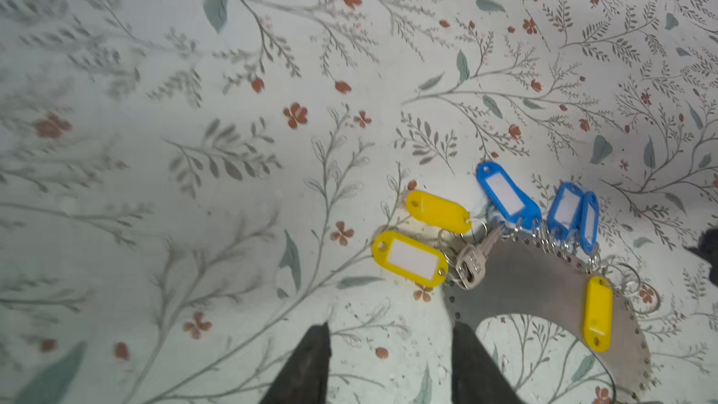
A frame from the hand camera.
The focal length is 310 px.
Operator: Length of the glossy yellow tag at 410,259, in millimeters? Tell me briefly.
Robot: Maybe 49mm.
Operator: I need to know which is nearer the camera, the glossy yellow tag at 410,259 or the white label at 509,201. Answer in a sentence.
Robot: The glossy yellow tag is closer.
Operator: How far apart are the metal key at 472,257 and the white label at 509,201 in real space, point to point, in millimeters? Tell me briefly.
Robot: approx 50mm
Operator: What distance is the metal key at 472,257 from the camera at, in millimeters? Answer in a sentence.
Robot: It's 209mm away.
